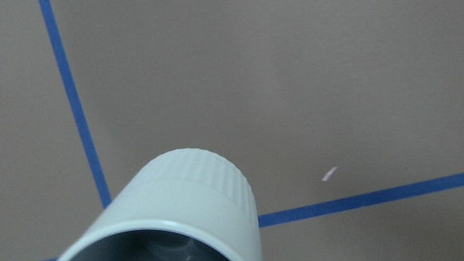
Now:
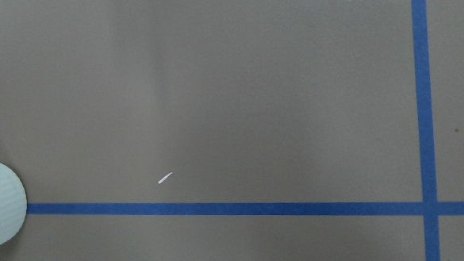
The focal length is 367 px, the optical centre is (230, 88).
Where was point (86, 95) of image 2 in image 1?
[222, 107]
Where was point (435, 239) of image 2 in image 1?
out of view
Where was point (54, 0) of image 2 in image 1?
[163, 14]
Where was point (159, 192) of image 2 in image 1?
[326, 190]
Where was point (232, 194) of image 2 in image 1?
[408, 175]
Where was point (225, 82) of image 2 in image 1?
[376, 60]
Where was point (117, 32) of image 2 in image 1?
[243, 33]
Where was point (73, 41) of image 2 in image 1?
[195, 53]
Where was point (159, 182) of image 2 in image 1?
[324, 179]
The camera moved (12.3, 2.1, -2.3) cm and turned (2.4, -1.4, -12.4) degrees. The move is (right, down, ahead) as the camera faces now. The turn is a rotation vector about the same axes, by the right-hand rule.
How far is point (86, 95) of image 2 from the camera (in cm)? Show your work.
Same point in image 1: (222, 107)
Lens distortion: small
Corrected for the turn = (222, 107) rotated by (-2.4, 1.4, 12.4) degrees = (225, 121)
Shift in x = 225 − 86 = 139 px
Pixels from centre = 225 − 230 = -5 px
Depth = (focal length × move right − pixels from centre × move ahead) / shift = (367 × 12.3 − (-5) × (-2.3)) / 139 = (4514.1 − 11.5) / 139 = 4502.6 / 139 = 32.4 cm
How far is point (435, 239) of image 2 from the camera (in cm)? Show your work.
Same point in image 1: out of view, so can't triangulate
Depth by eye ≈ 27.0 cm
